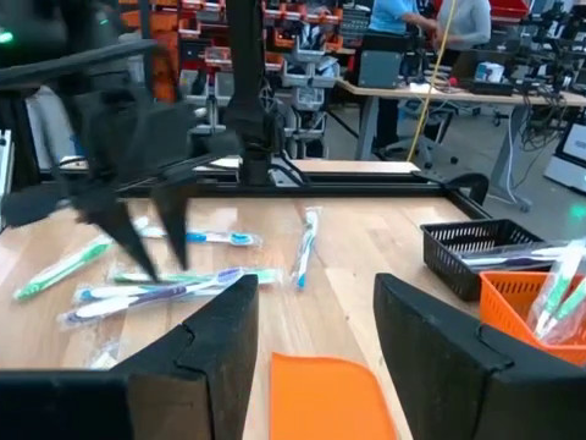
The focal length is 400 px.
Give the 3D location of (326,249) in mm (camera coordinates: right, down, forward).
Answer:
(46, 42, 553)

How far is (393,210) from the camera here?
684mm

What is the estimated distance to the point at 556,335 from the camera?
402 mm

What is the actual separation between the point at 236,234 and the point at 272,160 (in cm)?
20.7

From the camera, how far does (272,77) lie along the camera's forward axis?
7.220ft

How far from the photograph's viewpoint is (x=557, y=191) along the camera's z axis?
318.7 cm

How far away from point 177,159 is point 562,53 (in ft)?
11.829

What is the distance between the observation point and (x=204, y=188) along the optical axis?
25.68 inches

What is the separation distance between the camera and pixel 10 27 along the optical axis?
0.200m

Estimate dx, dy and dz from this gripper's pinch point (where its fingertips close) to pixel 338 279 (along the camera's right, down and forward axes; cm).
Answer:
(5.1, 5.6, 39.0)

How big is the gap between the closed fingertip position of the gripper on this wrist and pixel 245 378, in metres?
0.033

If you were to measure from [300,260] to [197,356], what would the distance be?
45.5 centimetres

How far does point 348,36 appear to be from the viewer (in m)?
2.210

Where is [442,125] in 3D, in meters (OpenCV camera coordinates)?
(1.281, -0.813, 3.436)

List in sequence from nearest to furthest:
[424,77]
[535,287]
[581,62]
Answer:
[535,287] → [424,77] → [581,62]

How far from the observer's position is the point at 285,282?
48.0 cm

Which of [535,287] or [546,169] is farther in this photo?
[546,169]

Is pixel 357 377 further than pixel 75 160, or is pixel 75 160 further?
pixel 75 160

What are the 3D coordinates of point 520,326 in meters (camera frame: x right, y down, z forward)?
(0.213, 0.100, 0.375)

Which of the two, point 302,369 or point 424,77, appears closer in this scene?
point 302,369

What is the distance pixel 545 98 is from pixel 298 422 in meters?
2.875

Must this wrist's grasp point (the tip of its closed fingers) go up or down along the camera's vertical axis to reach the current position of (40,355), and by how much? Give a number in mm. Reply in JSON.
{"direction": "down", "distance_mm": 104}

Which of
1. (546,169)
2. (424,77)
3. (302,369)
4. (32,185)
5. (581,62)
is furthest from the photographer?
(546,169)

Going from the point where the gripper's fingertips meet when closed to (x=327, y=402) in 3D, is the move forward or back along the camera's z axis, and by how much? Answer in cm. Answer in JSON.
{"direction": "forward", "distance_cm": 22.7}

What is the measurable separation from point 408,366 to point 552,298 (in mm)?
425

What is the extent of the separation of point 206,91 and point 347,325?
1.978 metres

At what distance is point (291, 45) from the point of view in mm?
2116
